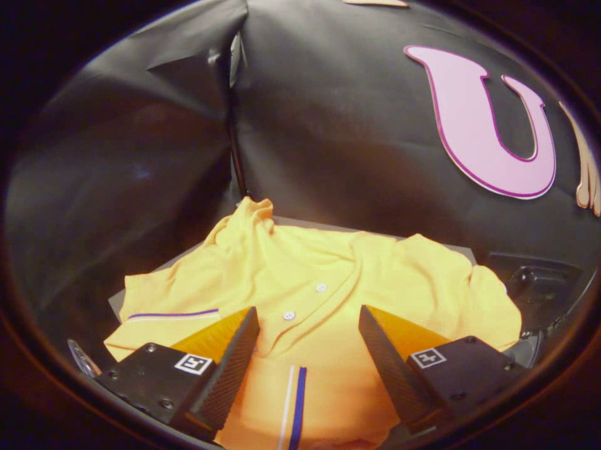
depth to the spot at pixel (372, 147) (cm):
29
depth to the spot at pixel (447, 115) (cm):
20
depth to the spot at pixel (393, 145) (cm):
27
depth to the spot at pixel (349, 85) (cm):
25
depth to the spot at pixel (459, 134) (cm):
21
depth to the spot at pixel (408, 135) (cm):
25
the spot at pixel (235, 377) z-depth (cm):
7
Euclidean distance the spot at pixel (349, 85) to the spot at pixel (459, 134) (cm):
19
